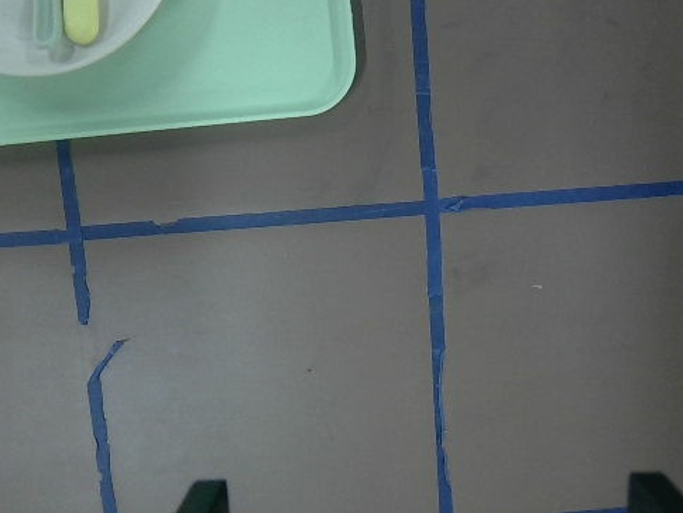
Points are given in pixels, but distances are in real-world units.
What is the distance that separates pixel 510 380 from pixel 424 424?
70mm

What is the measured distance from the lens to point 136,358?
1.536ft

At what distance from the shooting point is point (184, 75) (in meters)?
0.437

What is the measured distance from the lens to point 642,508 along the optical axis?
134mm

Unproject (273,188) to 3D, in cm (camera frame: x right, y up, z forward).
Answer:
(-4.6, 4.6, 44.9)

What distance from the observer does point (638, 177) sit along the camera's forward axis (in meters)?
0.447

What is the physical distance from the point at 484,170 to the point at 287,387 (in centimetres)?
20.7

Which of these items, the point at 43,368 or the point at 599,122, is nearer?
the point at 599,122

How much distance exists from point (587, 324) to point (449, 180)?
5.70 inches

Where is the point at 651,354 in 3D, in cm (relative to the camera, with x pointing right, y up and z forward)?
(22.5, -7.1, 46.6)

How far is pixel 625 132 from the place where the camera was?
0.442m

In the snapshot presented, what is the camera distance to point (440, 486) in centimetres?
48.2

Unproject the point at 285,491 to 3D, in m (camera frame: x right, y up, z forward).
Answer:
(-0.041, -0.172, 0.483)

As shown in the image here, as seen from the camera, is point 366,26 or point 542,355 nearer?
point 366,26

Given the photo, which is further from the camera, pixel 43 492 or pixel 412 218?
pixel 43 492

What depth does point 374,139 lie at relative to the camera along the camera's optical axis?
44.4 cm

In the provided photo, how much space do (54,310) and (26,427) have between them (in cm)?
8.9

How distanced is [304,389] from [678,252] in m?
0.284

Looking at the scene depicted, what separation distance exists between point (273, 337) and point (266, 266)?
0.051 metres

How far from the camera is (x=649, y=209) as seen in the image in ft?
1.476

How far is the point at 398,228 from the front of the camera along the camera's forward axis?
0.453 m
